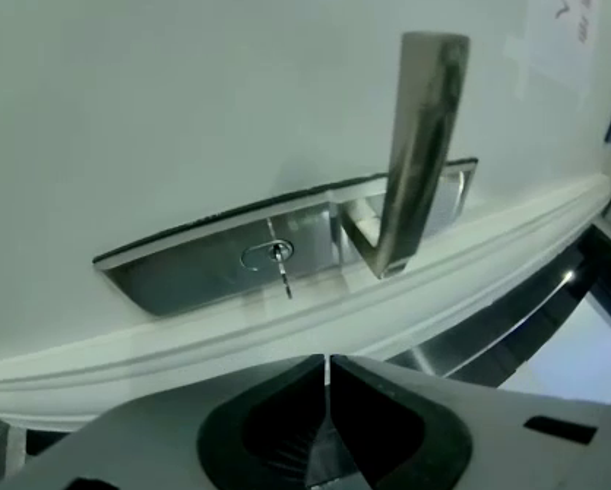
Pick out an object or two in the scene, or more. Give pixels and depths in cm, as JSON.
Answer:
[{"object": "lever handle", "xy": [423, 148], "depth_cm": 7.6}, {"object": "lock plate", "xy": [202, 266], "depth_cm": 14.6}, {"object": "small key", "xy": [276, 258], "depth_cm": 16.0}]

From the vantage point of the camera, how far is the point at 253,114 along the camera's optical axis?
0.105 meters

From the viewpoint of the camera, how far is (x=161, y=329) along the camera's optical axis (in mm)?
174

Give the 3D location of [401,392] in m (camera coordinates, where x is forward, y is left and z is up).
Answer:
(0.063, -0.032, -0.051)

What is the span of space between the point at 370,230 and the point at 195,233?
0.114 meters

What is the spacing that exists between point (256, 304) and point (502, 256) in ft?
1.004

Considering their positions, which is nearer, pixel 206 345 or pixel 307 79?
pixel 307 79

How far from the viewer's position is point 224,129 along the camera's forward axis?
0.105 meters

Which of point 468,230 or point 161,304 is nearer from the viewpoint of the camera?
point 161,304

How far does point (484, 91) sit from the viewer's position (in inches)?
4.73

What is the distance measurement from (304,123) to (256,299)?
0.454 ft

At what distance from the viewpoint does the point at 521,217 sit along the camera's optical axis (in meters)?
0.222

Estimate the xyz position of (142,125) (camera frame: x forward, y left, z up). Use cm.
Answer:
(9.0, 8.2, 6.0)

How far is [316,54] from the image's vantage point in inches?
3.61

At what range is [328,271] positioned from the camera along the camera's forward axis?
186mm

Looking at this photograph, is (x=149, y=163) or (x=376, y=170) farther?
(x=376, y=170)

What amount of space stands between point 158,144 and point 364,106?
116mm

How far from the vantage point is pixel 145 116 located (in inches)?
3.48
